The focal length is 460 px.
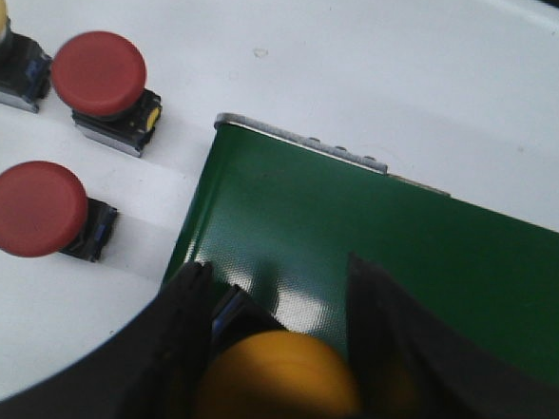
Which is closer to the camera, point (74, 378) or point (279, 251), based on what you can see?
point (74, 378)

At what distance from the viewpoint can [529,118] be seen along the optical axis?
1.016ft

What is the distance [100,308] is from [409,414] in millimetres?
198

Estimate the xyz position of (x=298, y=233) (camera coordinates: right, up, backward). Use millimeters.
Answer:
(8, -10, -201)

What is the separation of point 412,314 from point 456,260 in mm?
128

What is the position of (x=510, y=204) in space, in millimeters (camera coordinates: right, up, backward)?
(146, 3, -296)

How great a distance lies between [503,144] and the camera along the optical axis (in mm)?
303

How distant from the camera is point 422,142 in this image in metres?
0.293

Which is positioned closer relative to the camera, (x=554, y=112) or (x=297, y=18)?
(x=297, y=18)

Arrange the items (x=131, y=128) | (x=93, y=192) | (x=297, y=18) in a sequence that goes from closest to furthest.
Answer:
(x=131, y=128) < (x=93, y=192) < (x=297, y=18)

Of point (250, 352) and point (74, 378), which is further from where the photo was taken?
point (250, 352)

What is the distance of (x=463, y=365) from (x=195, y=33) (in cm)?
25.6

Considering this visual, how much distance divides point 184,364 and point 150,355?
0.063 ft

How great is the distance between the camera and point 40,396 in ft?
0.219

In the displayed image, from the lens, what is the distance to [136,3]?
10.90 inches

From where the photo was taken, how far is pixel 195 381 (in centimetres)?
10.7

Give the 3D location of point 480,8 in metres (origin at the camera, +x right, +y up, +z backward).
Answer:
(0.139, 0.139, -0.319)

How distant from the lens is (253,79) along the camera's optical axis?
28.1 cm

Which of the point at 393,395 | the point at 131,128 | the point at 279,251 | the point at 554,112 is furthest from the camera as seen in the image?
the point at 554,112

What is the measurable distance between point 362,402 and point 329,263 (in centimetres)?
9.5

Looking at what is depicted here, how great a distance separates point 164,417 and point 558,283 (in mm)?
201

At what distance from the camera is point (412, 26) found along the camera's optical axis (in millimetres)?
307

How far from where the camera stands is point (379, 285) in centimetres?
10.8
